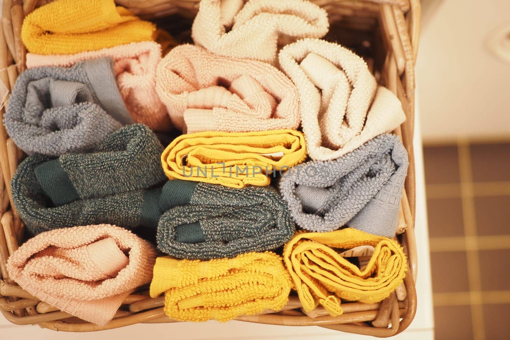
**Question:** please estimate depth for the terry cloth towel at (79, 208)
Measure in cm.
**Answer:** 35.8 centimetres

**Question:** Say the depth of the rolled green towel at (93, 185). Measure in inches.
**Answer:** 13.9 inches

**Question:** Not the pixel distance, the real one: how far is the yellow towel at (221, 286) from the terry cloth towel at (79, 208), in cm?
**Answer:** 12.8 centimetres

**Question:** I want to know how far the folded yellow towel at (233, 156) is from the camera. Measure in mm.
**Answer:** 339 millimetres

